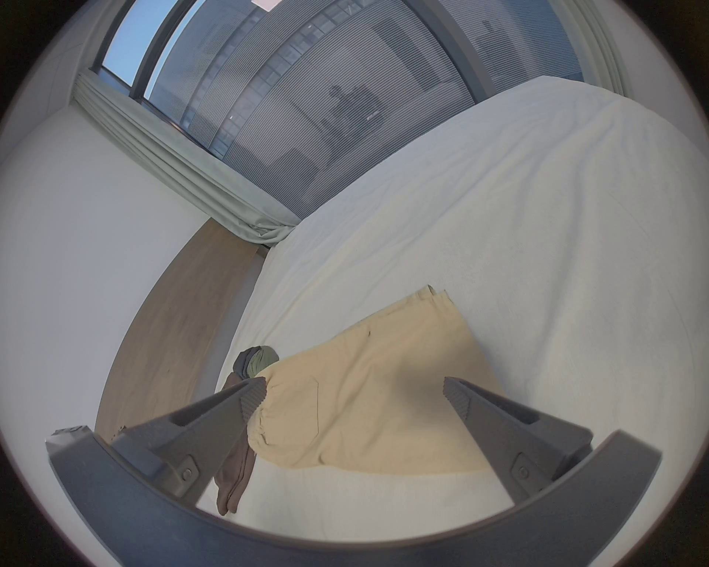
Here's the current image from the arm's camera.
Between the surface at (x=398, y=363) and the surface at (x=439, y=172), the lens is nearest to the surface at (x=398, y=363).
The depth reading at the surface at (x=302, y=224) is 110 centimeters.
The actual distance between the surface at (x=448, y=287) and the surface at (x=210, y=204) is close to 129 centimeters.
